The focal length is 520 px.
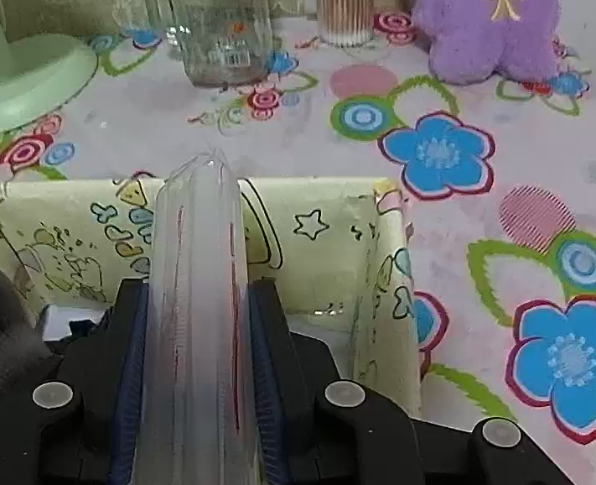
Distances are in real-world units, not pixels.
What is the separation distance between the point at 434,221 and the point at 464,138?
86 millimetres

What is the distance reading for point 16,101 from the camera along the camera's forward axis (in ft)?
1.333

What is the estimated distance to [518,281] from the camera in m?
0.277

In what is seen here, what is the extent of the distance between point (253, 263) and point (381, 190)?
0.065 meters

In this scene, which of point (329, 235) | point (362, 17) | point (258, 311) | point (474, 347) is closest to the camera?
point (258, 311)

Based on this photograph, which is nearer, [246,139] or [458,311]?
[458,311]

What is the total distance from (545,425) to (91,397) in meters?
0.221

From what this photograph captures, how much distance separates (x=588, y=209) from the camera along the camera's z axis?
308mm

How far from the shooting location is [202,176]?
5.30 inches

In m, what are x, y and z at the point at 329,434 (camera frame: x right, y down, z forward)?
(0.006, 0.032, 0.082)

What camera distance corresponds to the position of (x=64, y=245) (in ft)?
0.722

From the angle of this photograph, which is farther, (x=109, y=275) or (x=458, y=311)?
(x=458, y=311)

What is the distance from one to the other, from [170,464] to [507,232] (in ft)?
0.850

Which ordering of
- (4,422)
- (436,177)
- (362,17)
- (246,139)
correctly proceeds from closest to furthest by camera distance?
1. (4,422)
2. (436,177)
3. (246,139)
4. (362,17)

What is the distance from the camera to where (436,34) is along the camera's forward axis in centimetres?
39.9

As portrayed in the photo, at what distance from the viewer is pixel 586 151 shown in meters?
0.343

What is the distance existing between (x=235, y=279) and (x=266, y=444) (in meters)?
0.047

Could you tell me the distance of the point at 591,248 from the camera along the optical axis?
11.26 inches

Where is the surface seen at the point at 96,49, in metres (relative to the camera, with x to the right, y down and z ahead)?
(-0.214, -0.207, 0.497)

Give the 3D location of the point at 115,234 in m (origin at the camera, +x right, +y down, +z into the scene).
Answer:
(-0.078, -0.002, 0.213)

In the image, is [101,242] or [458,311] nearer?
[101,242]

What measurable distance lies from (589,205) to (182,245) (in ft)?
0.961

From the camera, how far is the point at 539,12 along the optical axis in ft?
1.209
